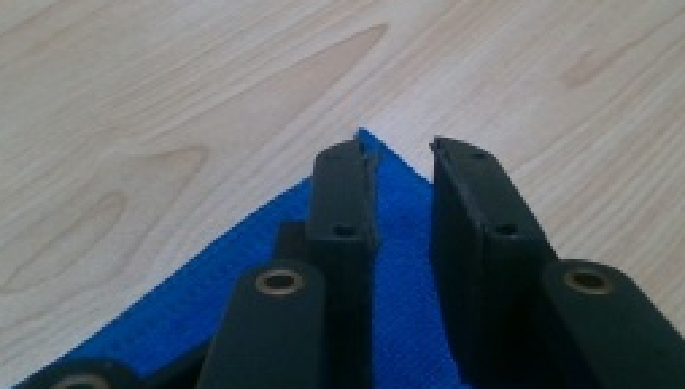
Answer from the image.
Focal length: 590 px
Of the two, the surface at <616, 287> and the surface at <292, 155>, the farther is the surface at <292, 155>.
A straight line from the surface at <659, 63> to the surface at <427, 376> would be 5.6 in long.
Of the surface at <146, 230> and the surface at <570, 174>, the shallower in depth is the surface at <146, 230>.
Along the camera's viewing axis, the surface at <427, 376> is 5.5 in out.
